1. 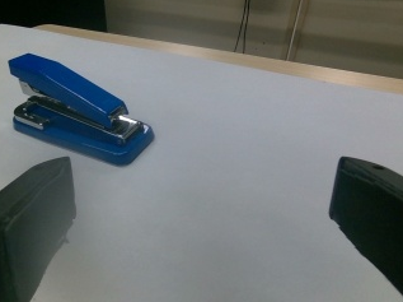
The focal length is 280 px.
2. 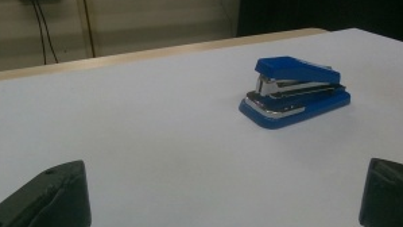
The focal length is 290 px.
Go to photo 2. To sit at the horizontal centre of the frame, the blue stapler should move left.
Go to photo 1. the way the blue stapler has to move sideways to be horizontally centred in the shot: right.
